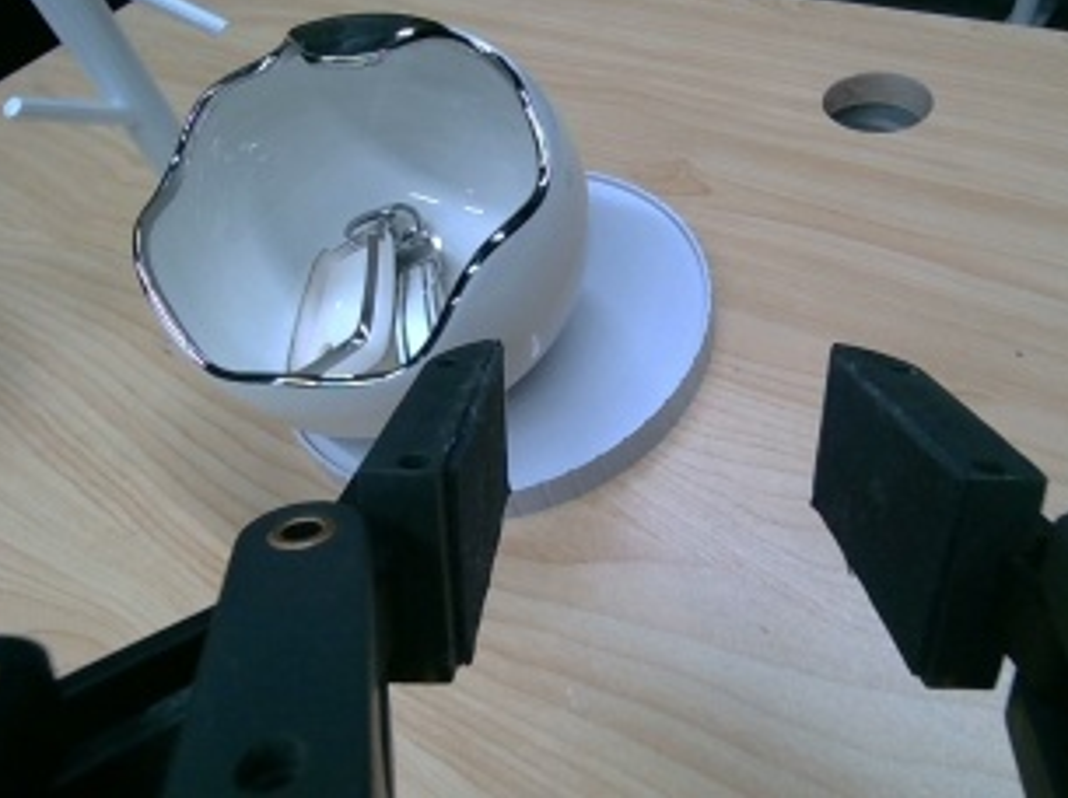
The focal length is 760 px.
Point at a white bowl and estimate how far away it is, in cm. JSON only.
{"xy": [362, 229], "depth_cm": 28.7}
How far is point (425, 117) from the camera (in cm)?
26.9
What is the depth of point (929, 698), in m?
0.20
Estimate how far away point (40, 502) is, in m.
0.28
